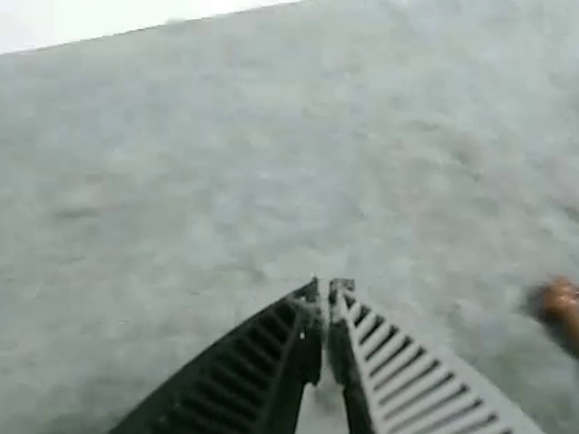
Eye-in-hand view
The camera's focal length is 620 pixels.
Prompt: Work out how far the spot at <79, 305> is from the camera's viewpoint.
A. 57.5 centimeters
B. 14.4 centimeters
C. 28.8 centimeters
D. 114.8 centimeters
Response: C

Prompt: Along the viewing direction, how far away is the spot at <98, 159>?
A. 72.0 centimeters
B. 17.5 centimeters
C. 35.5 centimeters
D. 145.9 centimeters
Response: C

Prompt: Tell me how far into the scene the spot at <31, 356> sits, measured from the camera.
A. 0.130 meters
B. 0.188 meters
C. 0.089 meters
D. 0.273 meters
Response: D

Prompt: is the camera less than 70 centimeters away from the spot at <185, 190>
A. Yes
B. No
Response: A

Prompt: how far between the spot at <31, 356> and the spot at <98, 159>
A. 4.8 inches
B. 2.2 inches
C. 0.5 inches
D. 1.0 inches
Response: A

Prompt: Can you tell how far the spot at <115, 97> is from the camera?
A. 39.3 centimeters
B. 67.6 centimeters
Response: A

